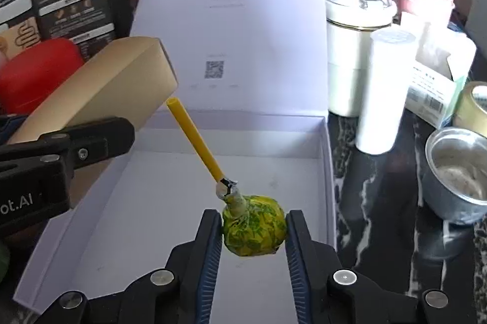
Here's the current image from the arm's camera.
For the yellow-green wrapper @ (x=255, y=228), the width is 2 cm.
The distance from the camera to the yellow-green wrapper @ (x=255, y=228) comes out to 11 cm.
